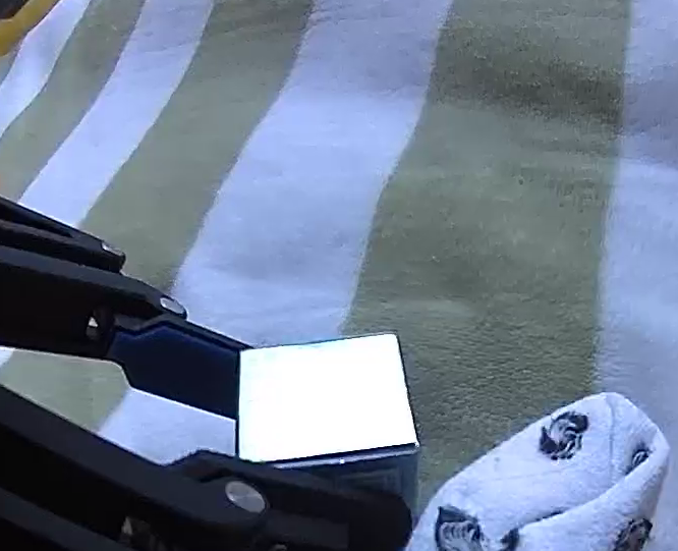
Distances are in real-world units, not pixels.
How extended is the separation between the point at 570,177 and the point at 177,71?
21.4 cm

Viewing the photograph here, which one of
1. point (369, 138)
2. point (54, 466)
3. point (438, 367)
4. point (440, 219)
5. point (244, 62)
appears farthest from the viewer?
point (244, 62)

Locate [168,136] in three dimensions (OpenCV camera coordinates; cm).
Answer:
(-7.9, -6.5, 27.6)

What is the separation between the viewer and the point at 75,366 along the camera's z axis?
0.679 feet

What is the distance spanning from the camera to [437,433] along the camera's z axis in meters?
0.15

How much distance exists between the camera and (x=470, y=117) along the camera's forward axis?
209mm

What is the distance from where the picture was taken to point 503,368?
0.15 m

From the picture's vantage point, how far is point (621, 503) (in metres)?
0.09

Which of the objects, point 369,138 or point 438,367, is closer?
point 438,367

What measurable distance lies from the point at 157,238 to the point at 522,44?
0.15 meters

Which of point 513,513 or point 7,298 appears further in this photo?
point 7,298

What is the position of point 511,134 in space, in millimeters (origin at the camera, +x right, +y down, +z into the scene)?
(54, -48, 199)

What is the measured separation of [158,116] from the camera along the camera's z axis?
29.2 centimetres

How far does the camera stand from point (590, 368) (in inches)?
5.69

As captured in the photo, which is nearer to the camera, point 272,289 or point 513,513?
point 513,513

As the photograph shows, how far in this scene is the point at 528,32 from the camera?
0.21 meters

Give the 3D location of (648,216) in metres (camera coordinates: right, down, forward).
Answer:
(0.087, -0.020, 0.164)

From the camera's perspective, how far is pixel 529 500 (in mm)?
93

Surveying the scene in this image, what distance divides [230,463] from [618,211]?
0.428ft

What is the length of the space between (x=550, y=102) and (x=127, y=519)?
180 millimetres

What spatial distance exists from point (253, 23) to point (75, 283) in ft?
0.68

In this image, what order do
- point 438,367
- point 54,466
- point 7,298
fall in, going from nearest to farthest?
1. point 54,466
2. point 7,298
3. point 438,367

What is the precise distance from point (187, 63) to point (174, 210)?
0.11 m
